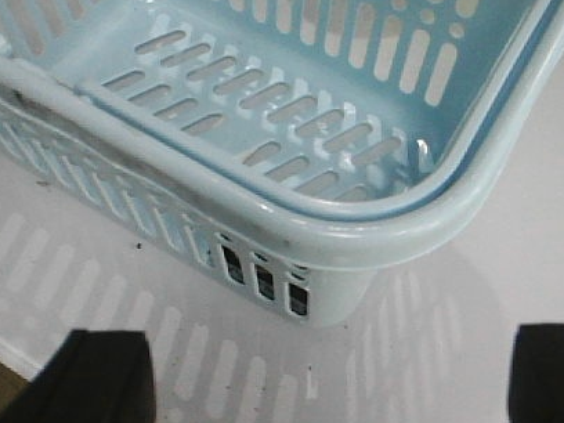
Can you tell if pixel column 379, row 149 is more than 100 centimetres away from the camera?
No.
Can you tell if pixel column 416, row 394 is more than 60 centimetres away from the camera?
No.
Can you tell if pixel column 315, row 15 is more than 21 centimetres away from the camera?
Yes.
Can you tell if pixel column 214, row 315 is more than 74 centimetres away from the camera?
No.
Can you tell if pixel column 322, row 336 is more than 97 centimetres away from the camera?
No.
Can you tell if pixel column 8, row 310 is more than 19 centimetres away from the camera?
Yes.
